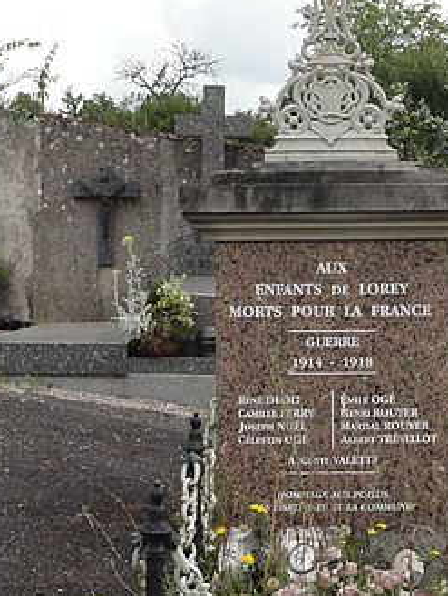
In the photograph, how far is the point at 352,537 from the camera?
438 centimetres

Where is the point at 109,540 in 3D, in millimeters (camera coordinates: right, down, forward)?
(-523, 1127, 4981)

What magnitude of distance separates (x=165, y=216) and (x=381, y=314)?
801 centimetres

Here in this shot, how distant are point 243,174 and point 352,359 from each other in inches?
35.6

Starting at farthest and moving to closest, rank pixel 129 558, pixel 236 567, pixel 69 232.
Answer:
pixel 69 232, pixel 129 558, pixel 236 567

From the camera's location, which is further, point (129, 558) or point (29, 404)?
point (29, 404)

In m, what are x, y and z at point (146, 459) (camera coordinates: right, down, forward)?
(-0.48, 1.01, 6.65)

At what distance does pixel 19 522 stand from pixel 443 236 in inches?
101

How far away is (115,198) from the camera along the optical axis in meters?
12.2

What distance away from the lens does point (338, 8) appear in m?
4.46

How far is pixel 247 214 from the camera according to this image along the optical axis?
4236mm

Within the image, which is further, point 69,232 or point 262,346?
point 69,232

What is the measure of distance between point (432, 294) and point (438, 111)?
14.6 meters

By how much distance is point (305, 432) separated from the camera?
14.4 feet

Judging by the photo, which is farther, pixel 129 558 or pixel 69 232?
pixel 69 232

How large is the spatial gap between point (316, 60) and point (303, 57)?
0.07m

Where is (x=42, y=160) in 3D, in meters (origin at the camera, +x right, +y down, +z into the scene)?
(-2.17, -1.67, 12.60)

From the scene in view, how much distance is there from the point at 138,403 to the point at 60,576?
4372 millimetres

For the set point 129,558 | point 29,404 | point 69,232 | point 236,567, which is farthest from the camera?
point 69,232

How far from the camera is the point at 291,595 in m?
3.49

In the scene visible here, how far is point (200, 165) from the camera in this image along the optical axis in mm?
12089

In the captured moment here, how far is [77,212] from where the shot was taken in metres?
12.5

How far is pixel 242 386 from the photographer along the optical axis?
173 inches
